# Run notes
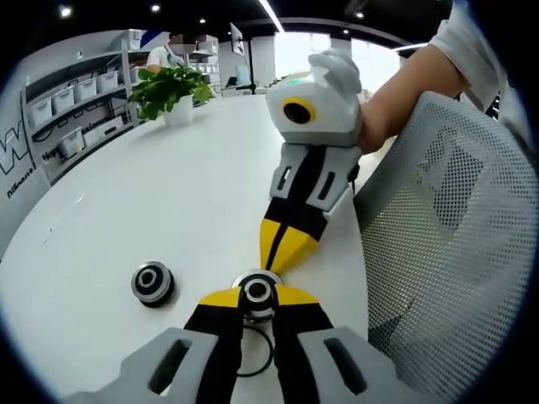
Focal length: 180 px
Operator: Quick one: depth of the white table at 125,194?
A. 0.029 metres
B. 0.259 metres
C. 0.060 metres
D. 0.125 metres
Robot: B
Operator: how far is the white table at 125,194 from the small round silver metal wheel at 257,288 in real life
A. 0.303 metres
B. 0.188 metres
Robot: A
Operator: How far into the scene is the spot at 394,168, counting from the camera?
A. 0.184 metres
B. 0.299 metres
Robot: A
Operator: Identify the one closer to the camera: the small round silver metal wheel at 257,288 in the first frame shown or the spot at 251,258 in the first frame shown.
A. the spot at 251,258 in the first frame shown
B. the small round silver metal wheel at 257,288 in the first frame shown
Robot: B
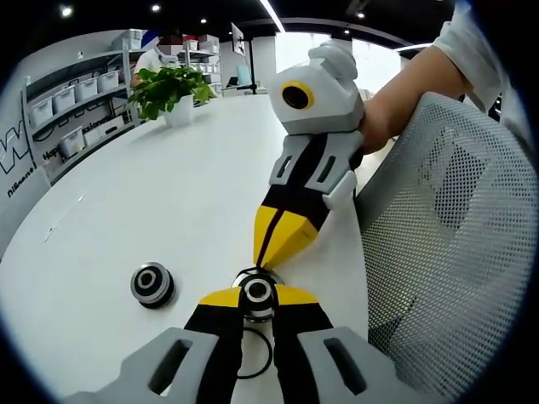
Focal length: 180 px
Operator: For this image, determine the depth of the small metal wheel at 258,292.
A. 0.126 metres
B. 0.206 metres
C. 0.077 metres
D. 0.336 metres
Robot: A
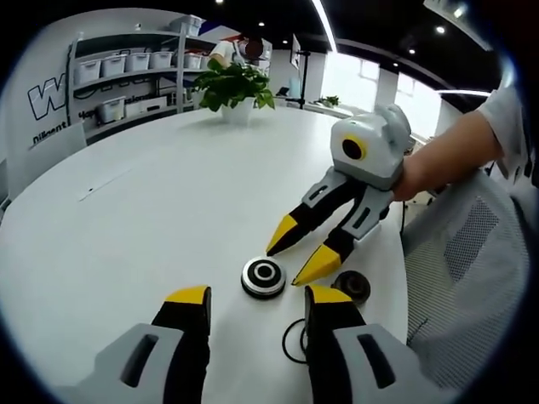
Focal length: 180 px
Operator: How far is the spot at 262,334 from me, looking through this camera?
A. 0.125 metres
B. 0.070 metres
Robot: A
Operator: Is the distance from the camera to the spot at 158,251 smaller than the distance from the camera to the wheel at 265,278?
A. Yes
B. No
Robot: B
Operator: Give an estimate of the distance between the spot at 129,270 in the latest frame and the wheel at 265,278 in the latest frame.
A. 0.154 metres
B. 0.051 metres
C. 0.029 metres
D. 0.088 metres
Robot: A
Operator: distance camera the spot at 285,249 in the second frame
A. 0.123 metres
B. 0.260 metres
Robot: A
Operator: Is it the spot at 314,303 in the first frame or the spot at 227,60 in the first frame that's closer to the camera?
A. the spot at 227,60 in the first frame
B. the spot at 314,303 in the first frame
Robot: B
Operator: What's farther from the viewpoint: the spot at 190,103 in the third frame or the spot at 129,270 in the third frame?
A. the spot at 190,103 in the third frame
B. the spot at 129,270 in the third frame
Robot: A
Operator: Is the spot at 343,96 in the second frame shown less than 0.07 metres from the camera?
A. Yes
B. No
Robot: B
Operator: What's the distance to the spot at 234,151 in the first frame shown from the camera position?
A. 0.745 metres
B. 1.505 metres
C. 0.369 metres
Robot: C
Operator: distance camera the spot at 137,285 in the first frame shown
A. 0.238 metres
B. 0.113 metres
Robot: B
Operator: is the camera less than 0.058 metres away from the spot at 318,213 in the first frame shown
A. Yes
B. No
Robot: B
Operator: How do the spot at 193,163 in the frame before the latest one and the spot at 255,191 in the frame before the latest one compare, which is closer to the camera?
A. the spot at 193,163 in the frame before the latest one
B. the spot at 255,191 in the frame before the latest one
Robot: B
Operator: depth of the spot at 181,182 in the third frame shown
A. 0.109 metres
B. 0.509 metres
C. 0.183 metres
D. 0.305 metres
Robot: D
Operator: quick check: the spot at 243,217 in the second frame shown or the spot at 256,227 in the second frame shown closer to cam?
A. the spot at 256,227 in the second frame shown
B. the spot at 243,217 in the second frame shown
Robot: A
